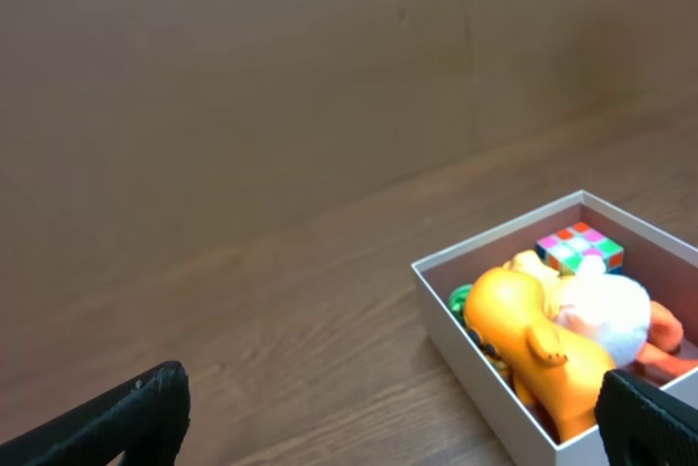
Under 9 cm from my fingertips to the orange toy at [559, 363]? Return JSON.
=> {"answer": false}
